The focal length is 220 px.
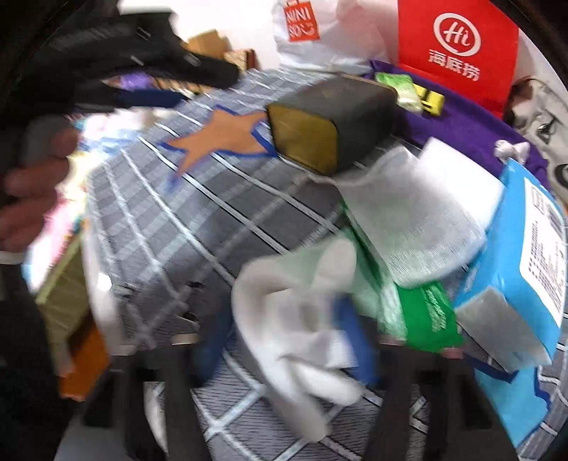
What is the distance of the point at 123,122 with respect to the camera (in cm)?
67.0

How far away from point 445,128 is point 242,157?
27.4 centimetres

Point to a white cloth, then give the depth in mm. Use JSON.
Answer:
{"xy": [301, 319], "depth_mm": 100}

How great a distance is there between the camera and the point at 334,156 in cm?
15.9

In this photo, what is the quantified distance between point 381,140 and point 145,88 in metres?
0.23

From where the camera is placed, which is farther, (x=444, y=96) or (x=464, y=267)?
(x=444, y=96)

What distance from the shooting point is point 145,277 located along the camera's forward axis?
0.15 metres

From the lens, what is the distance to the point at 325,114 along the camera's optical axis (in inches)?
5.44

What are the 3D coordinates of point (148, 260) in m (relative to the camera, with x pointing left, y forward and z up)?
(0.123, 0.163, -0.016)

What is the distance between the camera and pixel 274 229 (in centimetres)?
16.4

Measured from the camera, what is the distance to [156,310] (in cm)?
13.8

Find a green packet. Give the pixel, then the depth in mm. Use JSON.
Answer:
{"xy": [426, 316], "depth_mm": 100}

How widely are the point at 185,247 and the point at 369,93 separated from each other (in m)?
0.21

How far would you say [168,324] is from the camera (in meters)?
0.13

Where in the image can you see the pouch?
(408, 227)

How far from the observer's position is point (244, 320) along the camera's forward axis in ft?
0.32

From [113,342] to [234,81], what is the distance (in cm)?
20.9

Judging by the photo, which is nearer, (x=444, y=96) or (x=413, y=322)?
(x=413, y=322)

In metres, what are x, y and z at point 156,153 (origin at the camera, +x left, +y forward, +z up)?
(0.190, 0.253, 0.127)
